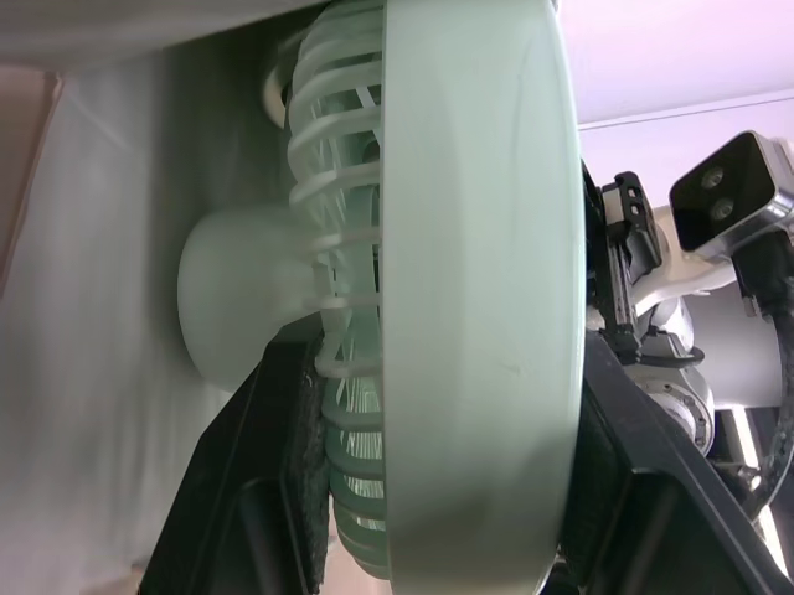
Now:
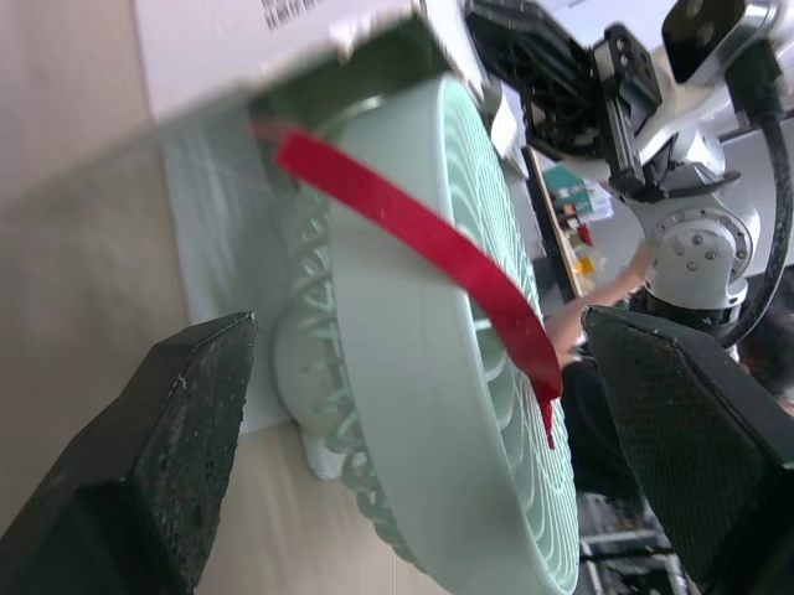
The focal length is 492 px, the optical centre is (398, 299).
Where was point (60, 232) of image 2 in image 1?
out of view
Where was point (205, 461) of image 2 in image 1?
on the gripper
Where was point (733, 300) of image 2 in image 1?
hidden
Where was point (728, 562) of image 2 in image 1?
on the gripper
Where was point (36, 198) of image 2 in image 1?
out of view
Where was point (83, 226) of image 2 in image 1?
out of view
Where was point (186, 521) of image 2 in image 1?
on the gripper
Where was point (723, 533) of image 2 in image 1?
on the gripper
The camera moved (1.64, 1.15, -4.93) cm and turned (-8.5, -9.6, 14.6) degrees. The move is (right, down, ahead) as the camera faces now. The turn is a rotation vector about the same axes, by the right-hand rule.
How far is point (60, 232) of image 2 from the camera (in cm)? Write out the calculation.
In image 1: out of view, so can't triangulate
Depth by eye ≈ 10.3 cm
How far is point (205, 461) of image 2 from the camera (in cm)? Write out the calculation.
In image 1: it moves with the camera, so can't triangulate
Depth by eye ≈ 7.4 cm
